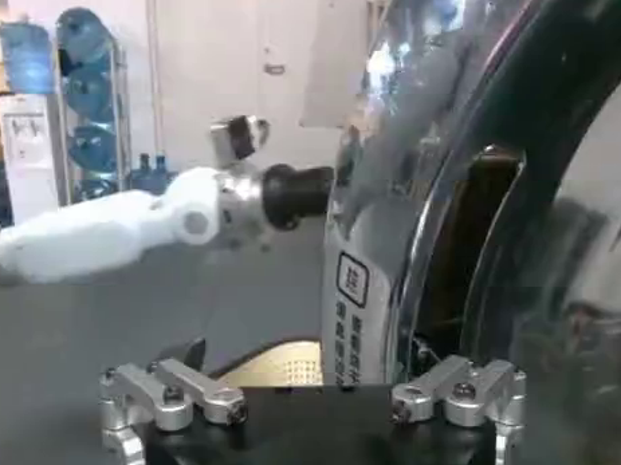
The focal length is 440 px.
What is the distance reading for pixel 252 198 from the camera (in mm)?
428

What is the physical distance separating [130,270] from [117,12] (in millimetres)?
1831

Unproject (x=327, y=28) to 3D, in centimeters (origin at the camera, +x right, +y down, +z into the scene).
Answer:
(4.9, -60.2, 130.4)

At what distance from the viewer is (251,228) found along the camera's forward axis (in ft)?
1.434

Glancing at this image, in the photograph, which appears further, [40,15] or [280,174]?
[40,15]

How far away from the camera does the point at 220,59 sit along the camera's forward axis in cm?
305.5

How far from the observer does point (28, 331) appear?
54.90 inches

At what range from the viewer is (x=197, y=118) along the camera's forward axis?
10.202 feet

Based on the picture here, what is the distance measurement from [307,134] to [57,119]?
168.1 centimetres

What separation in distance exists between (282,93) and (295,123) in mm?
238

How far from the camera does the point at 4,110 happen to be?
252.7 centimetres

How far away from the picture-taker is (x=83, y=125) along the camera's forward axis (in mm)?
2619

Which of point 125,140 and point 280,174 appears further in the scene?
point 125,140

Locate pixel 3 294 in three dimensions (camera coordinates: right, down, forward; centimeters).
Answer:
(-128.0, 25.6, 172.5)

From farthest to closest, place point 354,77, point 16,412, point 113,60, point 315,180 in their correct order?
point 113,60, point 354,77, point 16,412, point 315,180

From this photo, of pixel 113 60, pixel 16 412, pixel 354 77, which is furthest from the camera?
pixel 113 60

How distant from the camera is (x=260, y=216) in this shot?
16.95 inches

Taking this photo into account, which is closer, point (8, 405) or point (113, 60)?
point (8, 405)

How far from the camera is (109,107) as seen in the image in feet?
8.711

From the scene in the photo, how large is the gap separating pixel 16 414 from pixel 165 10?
274.3 centimetres

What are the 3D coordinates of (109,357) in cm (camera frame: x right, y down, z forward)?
(-59.7, 36.9, 124.9)

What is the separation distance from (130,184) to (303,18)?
1662mm

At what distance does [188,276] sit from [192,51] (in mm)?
1776
